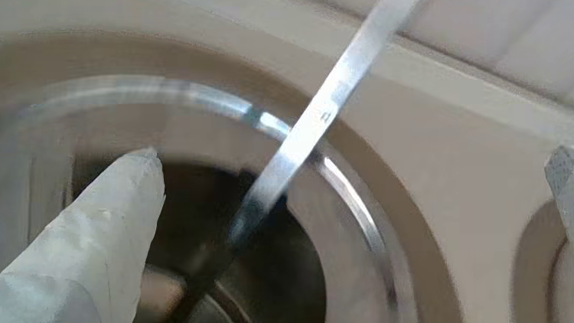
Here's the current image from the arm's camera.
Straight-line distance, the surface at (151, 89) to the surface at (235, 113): 2.0 inches.
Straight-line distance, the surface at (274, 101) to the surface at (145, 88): 3.2 inches.
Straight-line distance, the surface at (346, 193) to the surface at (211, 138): 3.6 inches.
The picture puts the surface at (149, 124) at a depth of 11.5 inches.
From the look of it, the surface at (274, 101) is 13.0 inches from the camera.
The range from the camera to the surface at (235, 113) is 12.4 inches.
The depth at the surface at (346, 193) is 12.5 inches.
